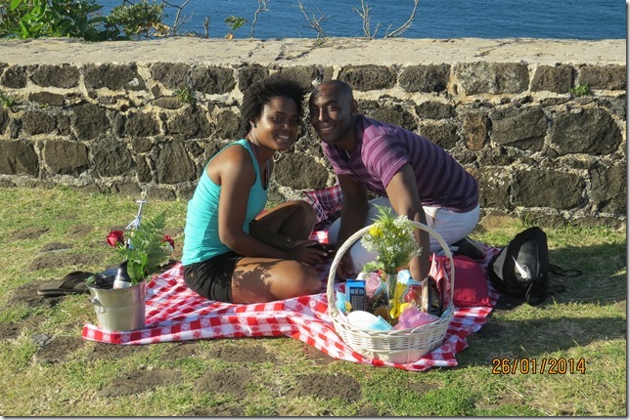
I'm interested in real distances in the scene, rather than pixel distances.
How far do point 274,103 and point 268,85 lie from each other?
14 centimetres

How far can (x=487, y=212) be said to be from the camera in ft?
18.3

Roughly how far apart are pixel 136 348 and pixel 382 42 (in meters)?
3.40

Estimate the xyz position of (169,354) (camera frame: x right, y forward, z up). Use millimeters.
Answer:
(-671, 3893, -667)

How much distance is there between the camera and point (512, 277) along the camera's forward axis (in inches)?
172

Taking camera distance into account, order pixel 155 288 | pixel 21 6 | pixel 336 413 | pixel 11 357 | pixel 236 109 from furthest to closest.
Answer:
pixel 21 6, pixel 236 109, pixel 155 288, pixel 11 357, pixel 336 413

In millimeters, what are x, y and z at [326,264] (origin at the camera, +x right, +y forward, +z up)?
(66, 4906, -316)

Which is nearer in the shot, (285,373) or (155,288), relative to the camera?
(285,373)

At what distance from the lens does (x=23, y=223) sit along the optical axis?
5.90 metres

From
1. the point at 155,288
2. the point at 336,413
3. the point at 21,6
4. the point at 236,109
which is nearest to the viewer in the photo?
the point at 336,413

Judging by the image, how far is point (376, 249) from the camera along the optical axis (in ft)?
12.0

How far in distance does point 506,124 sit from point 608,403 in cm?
243

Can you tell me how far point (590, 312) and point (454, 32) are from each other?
1098cm

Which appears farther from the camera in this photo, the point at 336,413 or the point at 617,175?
the point at 617,175

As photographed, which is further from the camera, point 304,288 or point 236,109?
point 236,109

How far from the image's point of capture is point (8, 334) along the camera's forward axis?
164 inches

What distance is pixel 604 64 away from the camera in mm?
5113

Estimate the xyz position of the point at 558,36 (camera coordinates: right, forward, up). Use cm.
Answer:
(421, 1458, 301)

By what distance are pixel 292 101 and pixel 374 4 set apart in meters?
14.3

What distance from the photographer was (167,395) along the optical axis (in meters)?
3.50

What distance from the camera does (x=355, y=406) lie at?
11.0ft

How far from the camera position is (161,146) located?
6.11m

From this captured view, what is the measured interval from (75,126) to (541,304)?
367 cm
